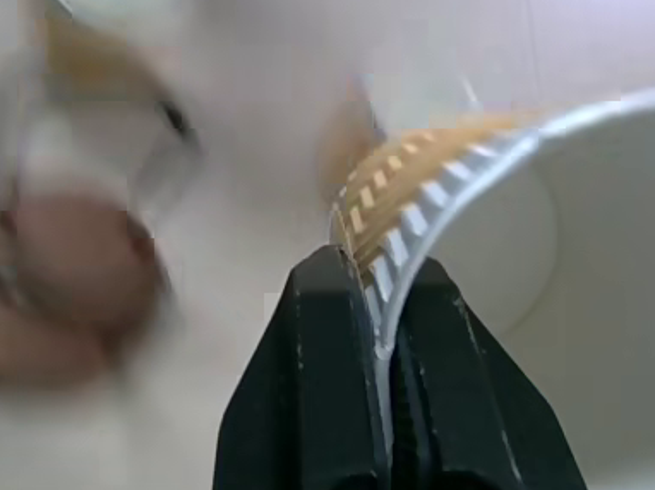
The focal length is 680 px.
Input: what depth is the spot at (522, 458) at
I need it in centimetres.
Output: 6.4 centimetres
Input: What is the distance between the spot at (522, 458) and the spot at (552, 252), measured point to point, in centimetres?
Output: 8.3 centimetres
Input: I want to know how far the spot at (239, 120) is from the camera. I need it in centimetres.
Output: 39.5 centimetres
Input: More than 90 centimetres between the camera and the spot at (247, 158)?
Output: no
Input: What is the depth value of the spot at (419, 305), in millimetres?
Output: 74 millimetres
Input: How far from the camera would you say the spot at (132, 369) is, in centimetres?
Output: 32.5 centimetres
